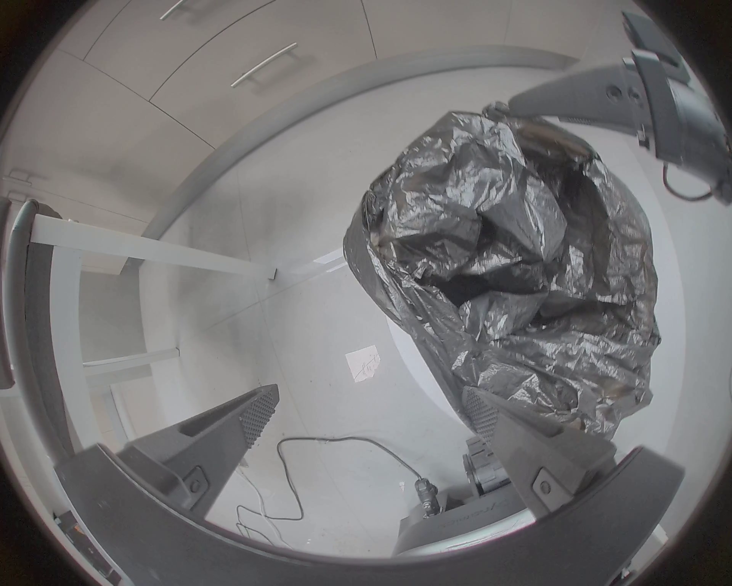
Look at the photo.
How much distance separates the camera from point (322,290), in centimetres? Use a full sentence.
The camera sees point (322,290) at a depth of 38.9 centimetres.
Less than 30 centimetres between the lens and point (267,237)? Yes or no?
no
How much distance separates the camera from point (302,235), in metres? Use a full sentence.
The camera sees point (302,235) at a depth of 0.408 metres.
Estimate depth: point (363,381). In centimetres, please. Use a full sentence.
The z-distance from the camera to point (363,381) is 36.1 centimetres.
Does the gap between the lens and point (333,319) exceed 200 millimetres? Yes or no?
yes
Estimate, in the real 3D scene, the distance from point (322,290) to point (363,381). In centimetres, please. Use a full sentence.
Measured point to point, point (322,290) and point (363,381) are 19.6 centimetres apart.
